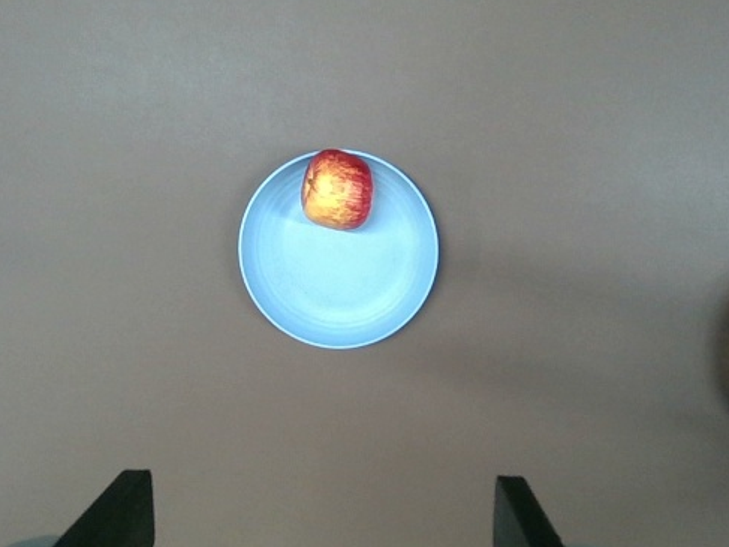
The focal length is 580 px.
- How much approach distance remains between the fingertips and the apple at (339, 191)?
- around 37.9 centimetres
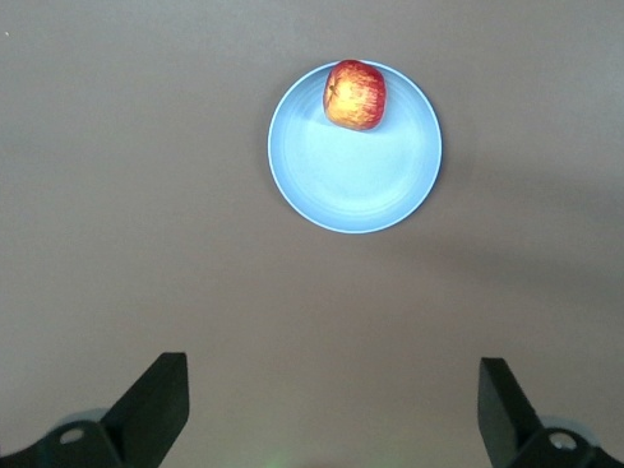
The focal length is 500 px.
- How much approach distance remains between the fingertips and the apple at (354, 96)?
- around 36.8 centimetres
